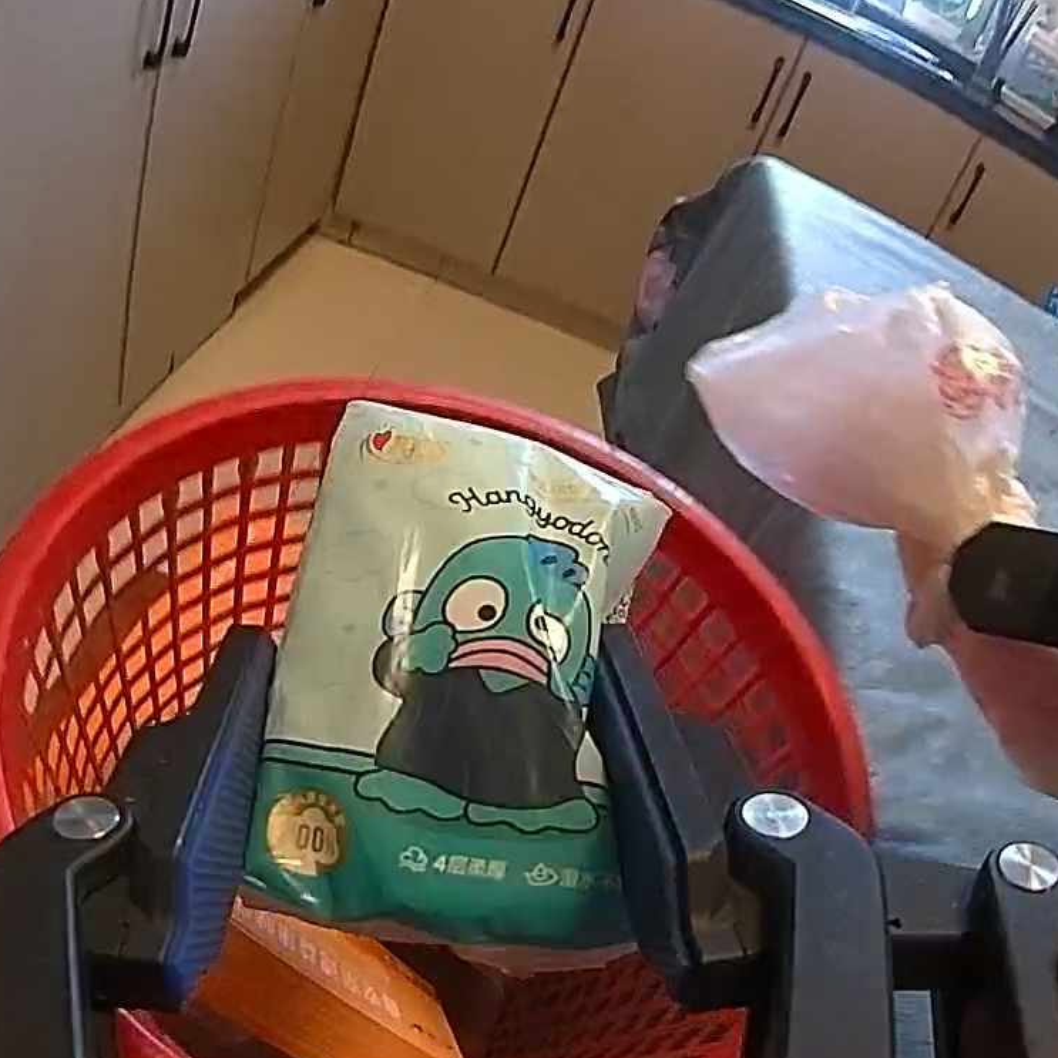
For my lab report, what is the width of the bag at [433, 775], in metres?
0.039

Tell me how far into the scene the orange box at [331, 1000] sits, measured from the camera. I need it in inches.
7.0

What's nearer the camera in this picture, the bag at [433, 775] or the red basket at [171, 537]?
bag

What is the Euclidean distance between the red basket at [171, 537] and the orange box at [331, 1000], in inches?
5.0

